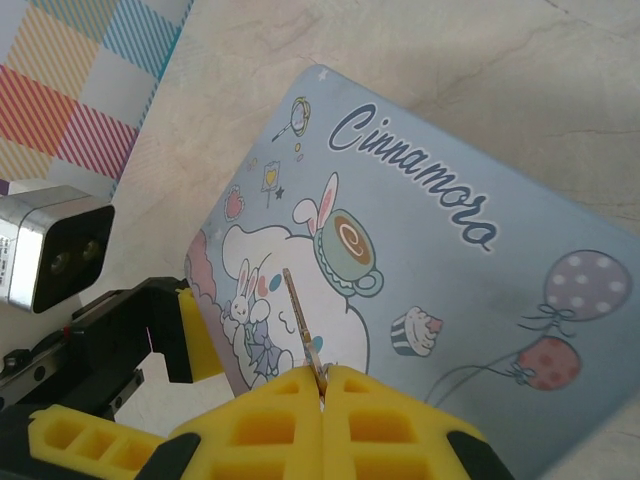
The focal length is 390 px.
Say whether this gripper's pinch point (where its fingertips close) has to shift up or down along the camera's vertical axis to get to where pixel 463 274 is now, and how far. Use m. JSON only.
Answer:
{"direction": "up", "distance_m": 0.026}

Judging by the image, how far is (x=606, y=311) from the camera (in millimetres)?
86

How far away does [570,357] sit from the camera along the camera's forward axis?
0.279 ft

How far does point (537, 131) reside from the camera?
18.1 centimetres

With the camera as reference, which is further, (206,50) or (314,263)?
(206,50)

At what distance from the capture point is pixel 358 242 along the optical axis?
5.35 inches

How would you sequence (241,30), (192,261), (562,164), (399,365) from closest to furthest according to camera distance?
(399,365), (562,164), (192,261), (241,30)

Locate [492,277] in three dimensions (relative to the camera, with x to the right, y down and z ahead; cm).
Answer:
(4.6, 0.9, 10.1)

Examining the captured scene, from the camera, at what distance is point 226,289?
0.180 metres

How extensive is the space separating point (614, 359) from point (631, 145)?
11.5 centimetres

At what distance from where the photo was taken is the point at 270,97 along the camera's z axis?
348mm

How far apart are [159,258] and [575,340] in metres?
0.391

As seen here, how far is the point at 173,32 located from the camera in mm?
619

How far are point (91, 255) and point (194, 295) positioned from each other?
5.1 centimetres

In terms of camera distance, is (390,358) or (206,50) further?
(206,50)

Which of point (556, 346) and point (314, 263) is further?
point (314, 263)

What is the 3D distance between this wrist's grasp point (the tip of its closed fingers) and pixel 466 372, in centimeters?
3.7

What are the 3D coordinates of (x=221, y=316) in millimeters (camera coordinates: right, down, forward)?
(-43, 34, 178)

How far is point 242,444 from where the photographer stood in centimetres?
7.1

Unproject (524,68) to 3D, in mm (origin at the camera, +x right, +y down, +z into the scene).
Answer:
(104, -86, 194)

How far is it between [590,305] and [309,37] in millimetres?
317

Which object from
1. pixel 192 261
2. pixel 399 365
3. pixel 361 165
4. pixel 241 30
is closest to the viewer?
pixel 399 365

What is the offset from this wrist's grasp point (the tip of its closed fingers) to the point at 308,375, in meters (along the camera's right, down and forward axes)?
(-0.003, -0.006, -0.008)

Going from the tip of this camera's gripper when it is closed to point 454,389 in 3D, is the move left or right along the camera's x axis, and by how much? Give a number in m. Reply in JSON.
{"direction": "right", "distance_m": 0.034}

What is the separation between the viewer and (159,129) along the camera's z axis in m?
0.511

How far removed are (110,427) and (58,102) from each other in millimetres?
573

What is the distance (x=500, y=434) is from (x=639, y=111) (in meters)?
0.145
